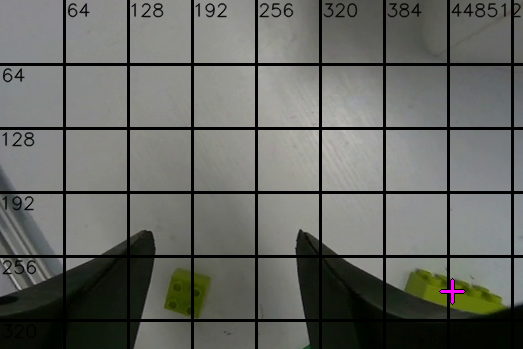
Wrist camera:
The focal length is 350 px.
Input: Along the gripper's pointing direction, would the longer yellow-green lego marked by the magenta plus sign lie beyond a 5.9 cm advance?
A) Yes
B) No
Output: B)
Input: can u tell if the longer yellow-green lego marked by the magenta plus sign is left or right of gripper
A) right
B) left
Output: A)
